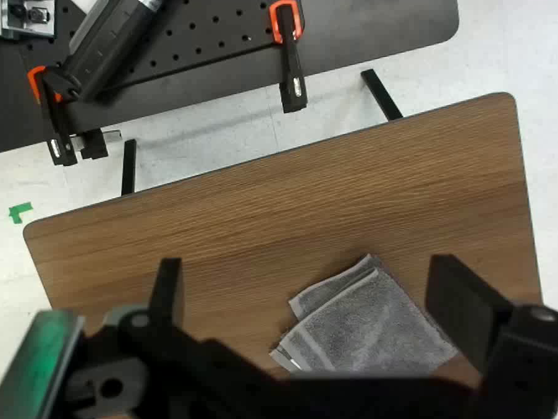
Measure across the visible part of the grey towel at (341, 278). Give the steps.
Real span ≈ 13.2 cm
Edges: (293, 311), (375, 256)
Span in pixels = √((375 − 293)² + (311 − 256)²) = 99 px
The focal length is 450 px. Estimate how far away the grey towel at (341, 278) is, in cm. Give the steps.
Depth = focal length × real span ÷ span in pixels = 450 × 13.2 ÷ 99 = 60.0 cm
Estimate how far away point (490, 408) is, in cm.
7.6
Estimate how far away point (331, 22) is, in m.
0.543
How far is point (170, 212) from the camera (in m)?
0.598
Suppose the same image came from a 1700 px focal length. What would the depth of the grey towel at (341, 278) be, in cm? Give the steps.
Depth = focal length × real span ÷ span in pixels = 1700 × 13.2 ÷ 99 = 226.7 cm
